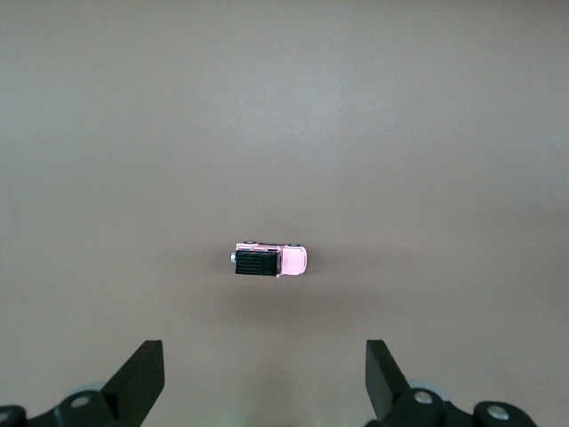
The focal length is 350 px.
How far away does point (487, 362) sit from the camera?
0.639m

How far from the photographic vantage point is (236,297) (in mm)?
644

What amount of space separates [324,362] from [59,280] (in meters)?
0.530

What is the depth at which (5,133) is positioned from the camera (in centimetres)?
61.6

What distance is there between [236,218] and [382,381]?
0.518 metres

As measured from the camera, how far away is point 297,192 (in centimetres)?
61.0

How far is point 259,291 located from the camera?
0.641m

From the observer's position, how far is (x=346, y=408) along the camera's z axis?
66.6 centimetres

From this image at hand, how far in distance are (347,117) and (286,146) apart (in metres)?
0.114

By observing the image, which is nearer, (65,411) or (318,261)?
(65,411)

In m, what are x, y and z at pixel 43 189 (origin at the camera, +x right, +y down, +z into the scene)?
(-0.450, -0.051, 0.629)

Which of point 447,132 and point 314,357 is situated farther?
point 314,357

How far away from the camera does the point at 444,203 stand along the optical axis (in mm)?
601

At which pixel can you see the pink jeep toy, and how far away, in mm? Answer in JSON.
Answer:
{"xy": [269, 261], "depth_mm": 580}

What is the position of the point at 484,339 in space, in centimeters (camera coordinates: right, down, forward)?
(36.5, 22.6, 63.3)

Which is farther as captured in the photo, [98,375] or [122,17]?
[98,375]

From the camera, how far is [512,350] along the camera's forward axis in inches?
24.93

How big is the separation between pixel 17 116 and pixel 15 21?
15.7cm
